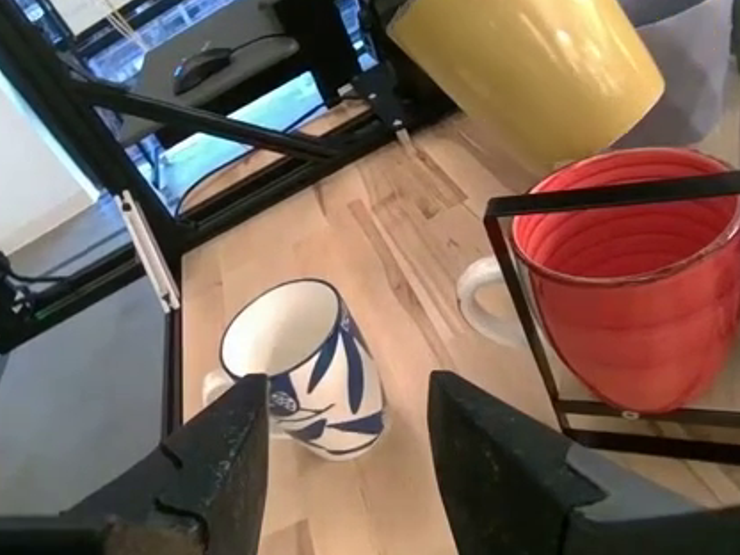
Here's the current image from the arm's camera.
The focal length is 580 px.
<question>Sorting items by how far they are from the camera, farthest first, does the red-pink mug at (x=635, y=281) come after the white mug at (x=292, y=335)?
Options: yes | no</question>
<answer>yes</answer>
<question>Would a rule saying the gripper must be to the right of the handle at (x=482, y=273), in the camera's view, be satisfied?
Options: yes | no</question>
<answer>no</answer>
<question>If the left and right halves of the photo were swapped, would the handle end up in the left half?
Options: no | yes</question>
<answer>yes</answer>
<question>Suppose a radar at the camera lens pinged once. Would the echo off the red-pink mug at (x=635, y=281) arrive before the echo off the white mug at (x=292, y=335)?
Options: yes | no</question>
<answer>yes</answer>
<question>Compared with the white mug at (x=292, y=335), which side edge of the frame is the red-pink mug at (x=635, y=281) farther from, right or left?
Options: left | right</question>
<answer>left</answer>
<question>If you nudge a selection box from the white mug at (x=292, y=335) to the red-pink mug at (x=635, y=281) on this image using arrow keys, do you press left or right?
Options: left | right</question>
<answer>right</answer>
